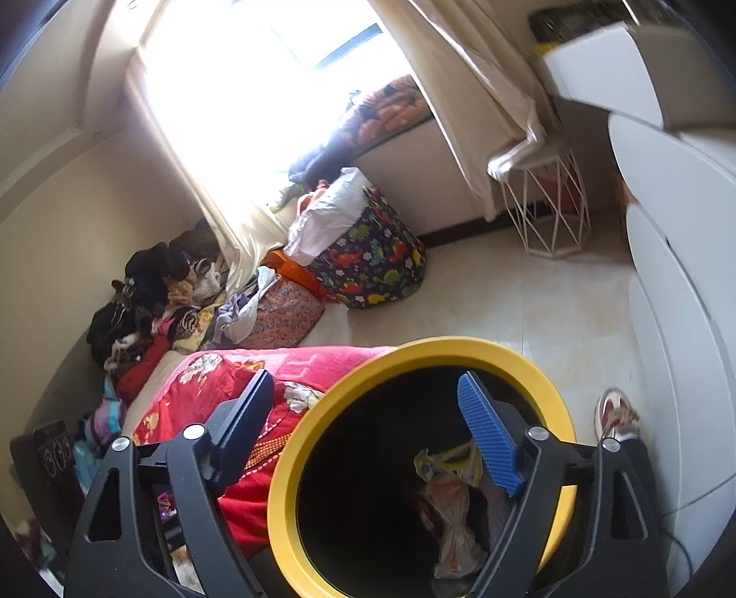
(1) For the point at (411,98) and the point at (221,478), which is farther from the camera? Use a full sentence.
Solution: Of the point at (411,98) and the point at (221,478), the camera is farther from the point at (411,98).
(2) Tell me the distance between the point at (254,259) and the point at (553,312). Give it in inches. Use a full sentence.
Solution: The real-world distance between the point at (254,259) and the point at (553,312) is approximately 66.6 in.
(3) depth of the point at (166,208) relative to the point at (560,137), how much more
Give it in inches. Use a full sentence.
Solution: Relative to the camera, the point at (166,208) is deeper than the point at (560,137) by 60.1 in.
